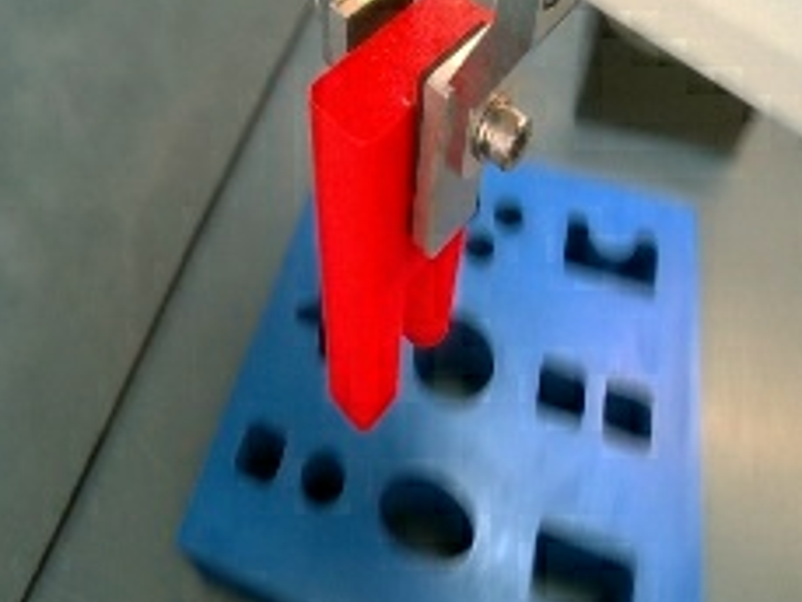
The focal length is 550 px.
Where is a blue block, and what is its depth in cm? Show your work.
Location: (520, 530)
Edges: (211, 453), (695, 453)
Size in the image = 695 - 211 = 484 px
Real size ~ 23.4 cm
Distance from the camera = focal length * real size / size in the image = 550 * 23.4 / 484 = 26.6 cm
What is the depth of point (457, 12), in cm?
13.1
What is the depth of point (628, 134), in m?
0.424
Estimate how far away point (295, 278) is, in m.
0.318
